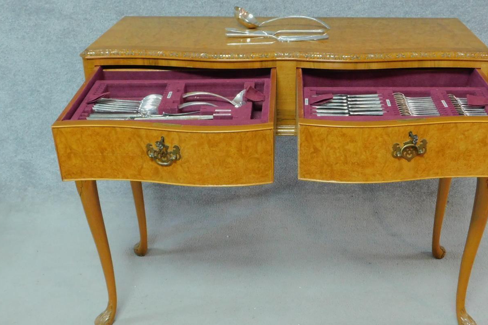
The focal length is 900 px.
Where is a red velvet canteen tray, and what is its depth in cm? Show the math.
Pixel: (177, 89)
Endpoints: (82, 92), (268, 96)
Apparent span = sqrt((268 - 82)^2 + (96 - 92)^2) = 186 px
Physical span ≈ 48.4 cm
Depth = focal length * physical span / apparent span = 900 * 48.4 / 186 = 234.2 cm
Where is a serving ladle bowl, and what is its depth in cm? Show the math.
Pixel: (255, 23)
Endpoints: (234, 16), (329, 26)
Apparent span = sqrt((329 - 234)^2 + (26 - 16)^2) = 96 px
Physical span ≈ 26.6 cm
Depth = focal length * physical span / apparent span = 900 * 26.6 / 96 = 249.4 cm
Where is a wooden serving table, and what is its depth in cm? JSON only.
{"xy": [289, 115], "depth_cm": 240.0}
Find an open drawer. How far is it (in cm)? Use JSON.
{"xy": [395, 126], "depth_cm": 204.6}
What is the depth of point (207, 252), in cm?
283.8
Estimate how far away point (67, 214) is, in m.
3.056
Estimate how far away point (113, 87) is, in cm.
231.7
